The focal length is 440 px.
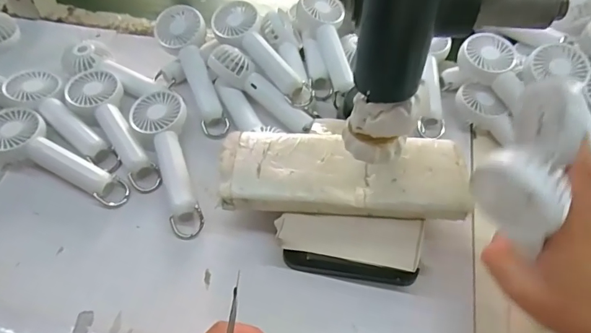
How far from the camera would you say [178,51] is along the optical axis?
1.630 feet

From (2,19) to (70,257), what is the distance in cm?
36.9

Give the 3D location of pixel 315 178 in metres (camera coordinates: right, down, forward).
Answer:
(0.018, 0.010, 0.379)

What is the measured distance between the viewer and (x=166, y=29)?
1.644 feet

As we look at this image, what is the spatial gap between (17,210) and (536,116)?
1.471 feet

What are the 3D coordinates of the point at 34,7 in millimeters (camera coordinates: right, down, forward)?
(-350, -214, 584)

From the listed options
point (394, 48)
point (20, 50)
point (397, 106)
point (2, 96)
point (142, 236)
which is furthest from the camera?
point (20, 50)

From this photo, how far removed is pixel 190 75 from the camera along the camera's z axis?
49.3cm

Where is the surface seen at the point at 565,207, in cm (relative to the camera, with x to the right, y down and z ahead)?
(16.2, 2.4, 26.1)

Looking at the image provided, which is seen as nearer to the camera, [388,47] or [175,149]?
[388,47]

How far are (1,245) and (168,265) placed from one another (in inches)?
6.16

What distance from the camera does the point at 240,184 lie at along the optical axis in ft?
1.22

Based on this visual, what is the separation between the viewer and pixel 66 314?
358 millimetres

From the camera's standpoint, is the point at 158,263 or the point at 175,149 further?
the point at 175,149

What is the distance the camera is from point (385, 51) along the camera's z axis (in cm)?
25.8

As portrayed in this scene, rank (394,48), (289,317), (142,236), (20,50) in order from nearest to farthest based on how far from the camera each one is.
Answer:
(394,48) → (289,317) → (142,236) → (20,50)

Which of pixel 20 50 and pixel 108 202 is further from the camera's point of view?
pixel 20 50

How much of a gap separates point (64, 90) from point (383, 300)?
0.40 meters

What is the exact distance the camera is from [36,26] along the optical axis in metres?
0.59

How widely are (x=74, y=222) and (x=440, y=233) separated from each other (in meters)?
0.34

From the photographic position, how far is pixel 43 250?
0.39 metres

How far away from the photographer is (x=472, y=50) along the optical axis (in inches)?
18.28

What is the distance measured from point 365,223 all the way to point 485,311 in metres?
0.12
